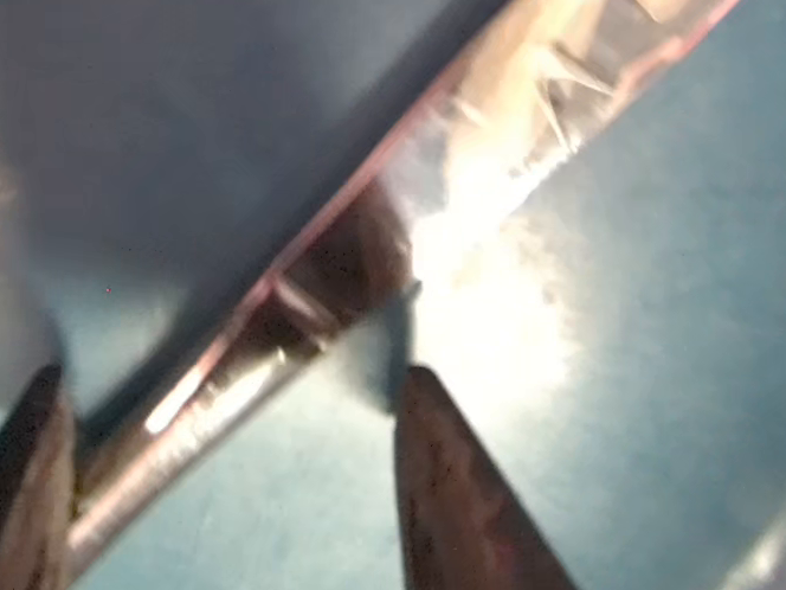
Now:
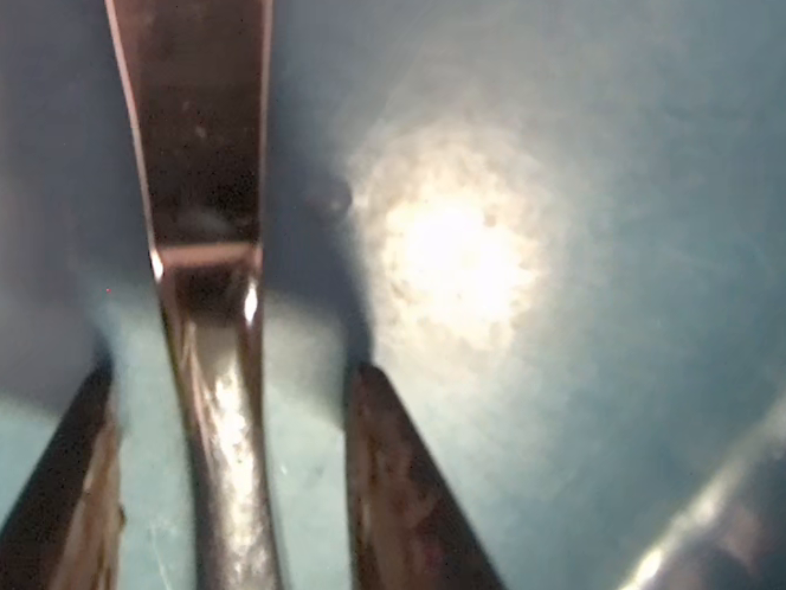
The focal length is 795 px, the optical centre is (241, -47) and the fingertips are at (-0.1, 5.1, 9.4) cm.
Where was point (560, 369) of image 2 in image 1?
[619, 433]
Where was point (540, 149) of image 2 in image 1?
[593, 230]
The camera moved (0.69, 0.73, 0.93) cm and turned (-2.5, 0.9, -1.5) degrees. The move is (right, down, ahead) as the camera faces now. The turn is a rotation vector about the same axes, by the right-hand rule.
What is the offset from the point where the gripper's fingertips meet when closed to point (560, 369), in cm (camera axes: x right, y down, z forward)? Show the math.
In image 1: (619, 433)
Lens distortion: small, but non-square pixels can throw off triangulation
Depth by eye ≈ 9.6 cm
Right of the camera ≈ 3.9 cm
Down from the camera ≈ 4.7 cm
Offset = (right, down, depth) − fingertips = (3.9, 4.7, 9.6) − (-0.1, 5.1, 9.4) = (4.0, -0.4, 0.2) cm
Between the fingers? maybe
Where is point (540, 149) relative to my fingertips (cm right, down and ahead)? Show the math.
In image 1: (593, 230)
Lens distortion: small, but non-square pixels can throw off triangulation
Depth by eye ≈ 8.6 cm
Right of the camera = (x − centre x) × depth ÷ focal length = (540 − 241) × 8.6 ÷ 795 = 3.2 cm
Down from the camera = (y − centre y) × depth ÷ focal length = (149 − (-47)) × 8.6 ÷ 795 = 2.1 cm
Offset = (right, down, depth) − fingertips = (3.2, 2.1, 8.6) − (-0.1, 5.1, 9.4) = (3.3, -3.0, -0.8) cm
Between the fingers? no
